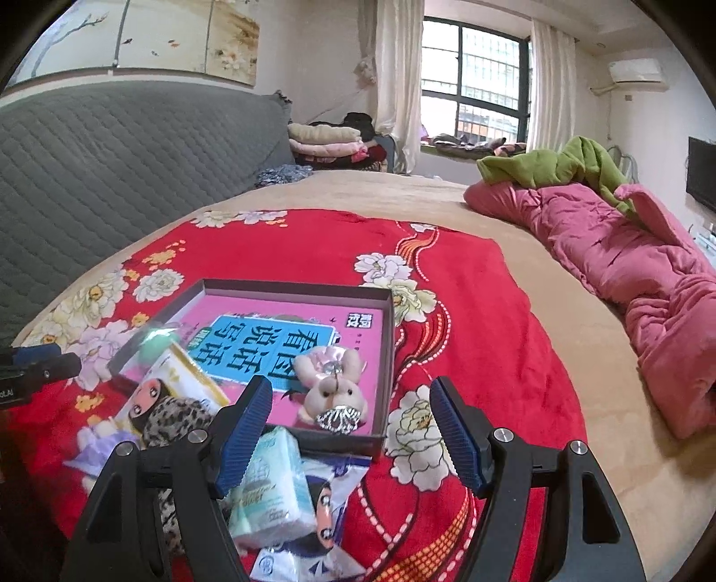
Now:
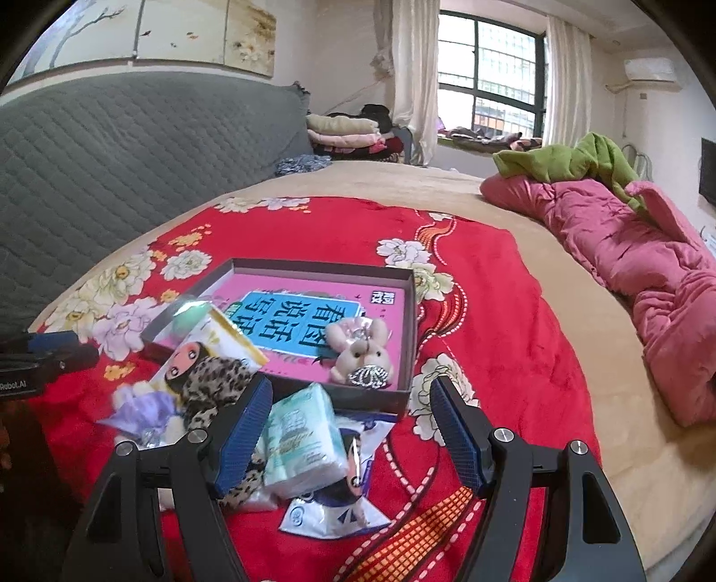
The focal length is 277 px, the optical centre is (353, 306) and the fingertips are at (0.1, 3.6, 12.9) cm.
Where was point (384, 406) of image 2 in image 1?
[358, 448]
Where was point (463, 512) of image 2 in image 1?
[444, 561]
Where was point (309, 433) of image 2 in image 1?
[272, 486]
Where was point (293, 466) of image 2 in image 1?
[257, 520]
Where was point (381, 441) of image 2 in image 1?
[355, 485]
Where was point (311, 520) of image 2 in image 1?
[281, 569]
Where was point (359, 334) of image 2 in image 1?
[330, 367]
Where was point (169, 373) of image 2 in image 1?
[132, 411]
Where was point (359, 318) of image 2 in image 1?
[331, 348]
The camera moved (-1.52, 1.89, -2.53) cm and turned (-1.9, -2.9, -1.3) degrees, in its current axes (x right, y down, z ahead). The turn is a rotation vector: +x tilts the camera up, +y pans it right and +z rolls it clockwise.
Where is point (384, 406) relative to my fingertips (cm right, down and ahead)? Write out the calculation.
Match in image 1: (358, 448)
Lens distortion: too large to triangulate
Estimated depth ~ 21.5 cm
Right of the camera ~ 2.6 cm
Down from the camera ~ 8.2 cm
Offset = (right, down, depth) - fingertips = (2.6, 8.2, 21.5) - (0.1, 3.6, 12.9) = (2.5, 4.6, 8.6) cm
Between the fingers? no
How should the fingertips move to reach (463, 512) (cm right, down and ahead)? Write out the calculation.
Match in image 1: (444, 561)
Lens distortion: too large to triangulate
Estimated depth ~ 13.8 cm
Right of the camera ~ 7.5 cm
Down from the camera ~ 13.9 cm
Offset = (right, down, depth) - fingertips = (7.5, 13.9, 13.8) - (0.1, 3.6, 12.9) = (7.4, 10.3, 0.9) cm
Between the fingers? no
